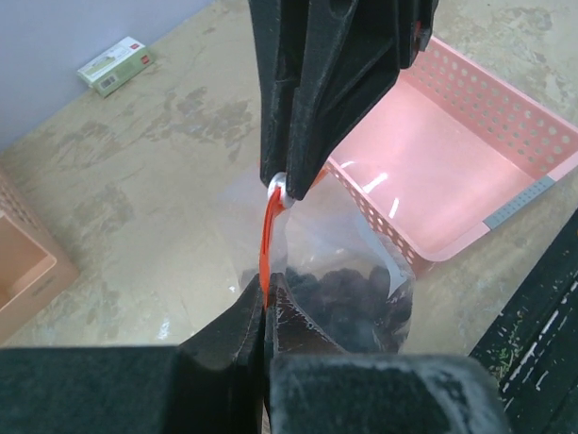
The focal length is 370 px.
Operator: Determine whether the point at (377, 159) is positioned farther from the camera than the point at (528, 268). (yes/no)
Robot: Yes.
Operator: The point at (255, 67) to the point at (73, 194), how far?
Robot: 13.4 inches.
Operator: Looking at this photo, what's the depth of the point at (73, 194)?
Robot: 20.7 inches.
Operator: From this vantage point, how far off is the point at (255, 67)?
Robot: 23.5 inches.
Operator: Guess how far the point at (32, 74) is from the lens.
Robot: 22.7 inches.
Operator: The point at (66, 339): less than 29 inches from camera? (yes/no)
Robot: Yes.
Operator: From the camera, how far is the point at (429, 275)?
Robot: 15.4 inches.
